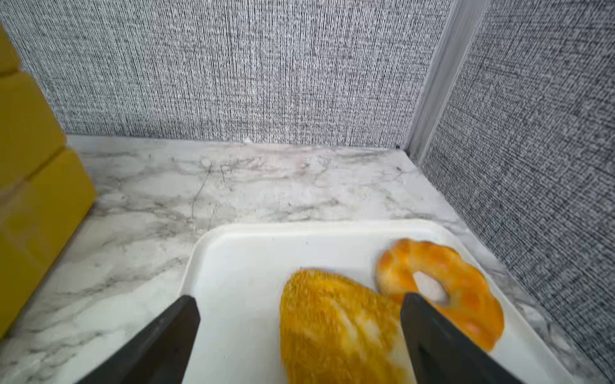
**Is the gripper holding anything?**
Nothing clearly held

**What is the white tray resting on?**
A marble-patterned surface

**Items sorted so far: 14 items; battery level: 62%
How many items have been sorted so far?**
14 items

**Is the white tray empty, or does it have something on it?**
The tray has food-like items on it.

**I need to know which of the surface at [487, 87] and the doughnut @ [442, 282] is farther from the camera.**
surface at [487, 87]

